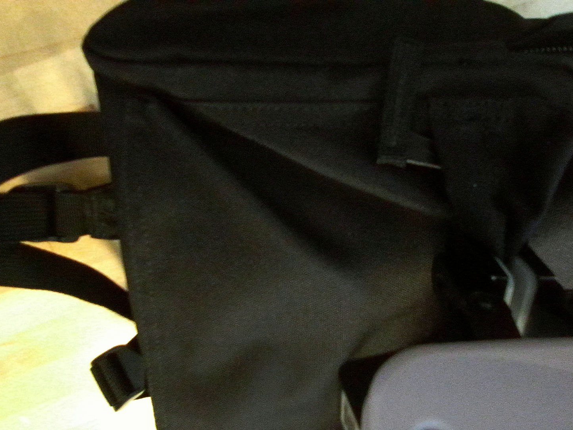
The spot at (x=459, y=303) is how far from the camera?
The camera sees the spot at (x=459, y=303) at a depth of 11.6 cm.
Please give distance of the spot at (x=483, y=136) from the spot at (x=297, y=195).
The direct distance between the spot at (x=483, y=136) and the spot at (x=297, y=195) works out to 8.6 cm.
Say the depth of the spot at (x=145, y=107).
The range from the camera to the spot at (x=145, y=107) is 19.7 cm.
